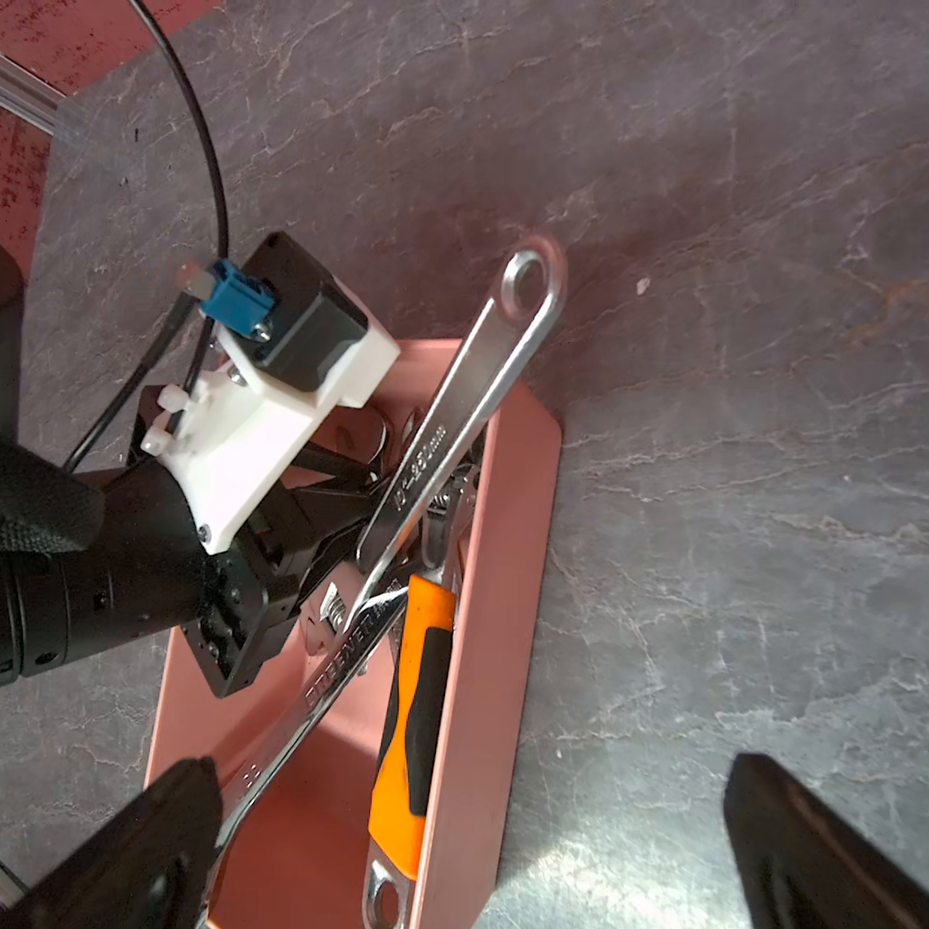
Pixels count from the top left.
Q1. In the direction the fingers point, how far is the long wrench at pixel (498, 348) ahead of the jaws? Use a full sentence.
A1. The long wrench at pixel (498, 348) lies ahead of the gripper tips, along the gripper axis, by 4.4 inches.

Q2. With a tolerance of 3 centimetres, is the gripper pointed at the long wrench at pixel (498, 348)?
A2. no

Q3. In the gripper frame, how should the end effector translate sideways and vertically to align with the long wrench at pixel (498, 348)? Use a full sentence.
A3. Move the gripper 0.4 inches to the right and 1.7 inches up.

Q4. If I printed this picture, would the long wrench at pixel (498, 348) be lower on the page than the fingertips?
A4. No.

